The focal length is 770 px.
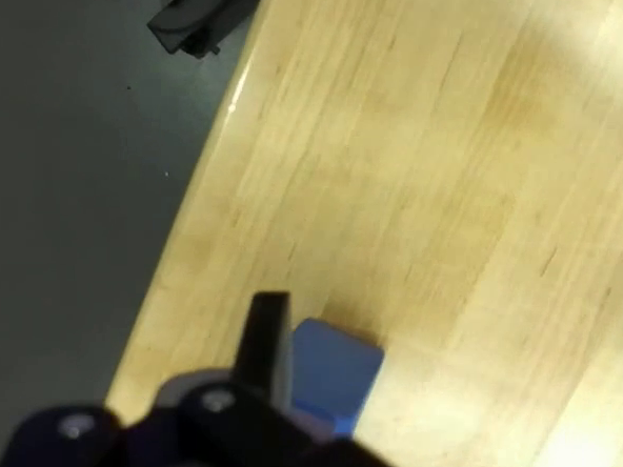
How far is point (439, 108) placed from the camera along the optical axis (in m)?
0.300

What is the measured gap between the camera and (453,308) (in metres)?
0.310

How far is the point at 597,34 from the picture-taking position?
0.283 m

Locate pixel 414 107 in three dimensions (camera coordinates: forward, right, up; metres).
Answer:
(0.302, 0.041, 0.050)

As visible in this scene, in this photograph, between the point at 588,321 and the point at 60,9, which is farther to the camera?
the point at 60,9

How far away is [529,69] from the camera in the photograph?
0.290 meters

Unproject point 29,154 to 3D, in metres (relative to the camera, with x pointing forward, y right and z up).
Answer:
(1.437, -0.507, 0.144)

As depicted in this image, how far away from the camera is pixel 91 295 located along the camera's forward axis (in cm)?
145.6

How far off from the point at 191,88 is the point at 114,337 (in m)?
0.482

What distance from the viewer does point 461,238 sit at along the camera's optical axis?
1.001ft

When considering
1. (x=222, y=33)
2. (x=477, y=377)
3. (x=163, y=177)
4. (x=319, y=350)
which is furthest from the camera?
(x=163, y=177)

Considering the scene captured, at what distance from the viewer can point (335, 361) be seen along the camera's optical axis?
28.3 centimetres

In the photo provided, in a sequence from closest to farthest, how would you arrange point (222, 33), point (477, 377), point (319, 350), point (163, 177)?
1. point (319, 350)
2. point (477, 377)
3. point (222, 33)
4. point (163, 177)

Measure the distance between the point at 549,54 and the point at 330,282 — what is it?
0.125 meters

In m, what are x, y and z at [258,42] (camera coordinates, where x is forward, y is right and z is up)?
(0.313, -0.021, 0.077)

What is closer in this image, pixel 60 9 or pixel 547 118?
pixel 547 118

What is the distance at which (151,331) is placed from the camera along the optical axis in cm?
34.3

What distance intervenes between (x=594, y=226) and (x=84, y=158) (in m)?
1.244

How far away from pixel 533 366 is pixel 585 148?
0.089 metres

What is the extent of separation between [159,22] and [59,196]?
15.31 inches

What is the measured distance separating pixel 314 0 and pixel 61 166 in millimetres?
1211

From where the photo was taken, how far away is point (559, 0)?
285mm

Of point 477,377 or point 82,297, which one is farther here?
point 82,297
